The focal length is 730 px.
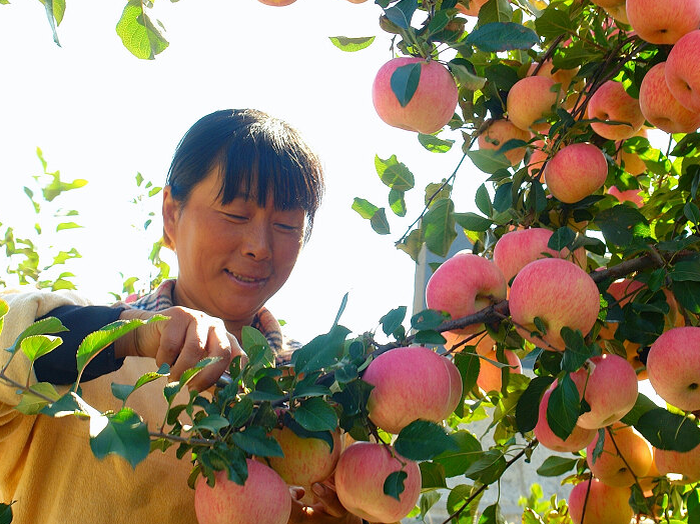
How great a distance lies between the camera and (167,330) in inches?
36.0

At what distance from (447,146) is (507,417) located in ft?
1.58

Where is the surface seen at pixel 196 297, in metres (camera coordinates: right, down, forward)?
(-0.32, 0.07, 1.52)

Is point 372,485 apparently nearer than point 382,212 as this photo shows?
Yes

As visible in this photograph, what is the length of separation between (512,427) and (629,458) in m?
0.20

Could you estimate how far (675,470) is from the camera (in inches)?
46.3

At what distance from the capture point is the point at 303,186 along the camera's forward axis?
1.55m

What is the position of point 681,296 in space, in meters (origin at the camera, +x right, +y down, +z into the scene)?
(0.43, 0.04, 0.92)

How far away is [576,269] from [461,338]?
0.27 m

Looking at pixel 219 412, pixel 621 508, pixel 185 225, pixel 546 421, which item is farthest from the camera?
pixel 185 225

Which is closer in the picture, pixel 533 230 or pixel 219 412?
pixel 219 412

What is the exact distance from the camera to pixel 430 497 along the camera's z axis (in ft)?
4.22

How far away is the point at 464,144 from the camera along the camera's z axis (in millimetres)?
1196

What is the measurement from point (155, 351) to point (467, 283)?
414 millimetres

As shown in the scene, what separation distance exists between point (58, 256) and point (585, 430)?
1877 millimetres

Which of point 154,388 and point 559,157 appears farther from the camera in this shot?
point 154,388

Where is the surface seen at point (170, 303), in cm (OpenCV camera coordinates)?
(-38, 9, 156)

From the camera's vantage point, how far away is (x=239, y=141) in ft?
5.00

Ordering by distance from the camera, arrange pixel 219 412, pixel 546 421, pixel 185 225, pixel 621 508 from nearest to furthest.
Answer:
pixel 219 412
pixel 546 421
pixel 621 508
pixel 185 225

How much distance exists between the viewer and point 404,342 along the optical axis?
899 mm

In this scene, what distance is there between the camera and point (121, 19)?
1.21 metres

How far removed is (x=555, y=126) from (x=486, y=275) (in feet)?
0.89

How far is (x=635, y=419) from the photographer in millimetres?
1089
